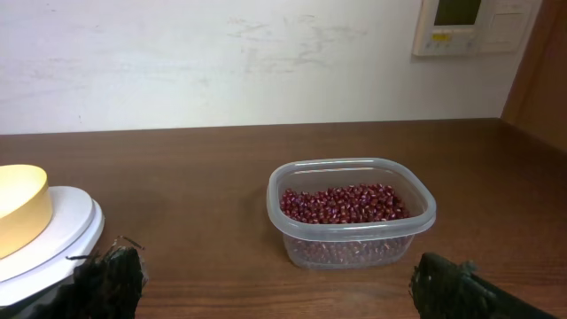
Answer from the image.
Figure out the distance from the fingertips to the scale seen at <36, 267>. I need it in cm.
=> 29.7 cm from the fingertips.
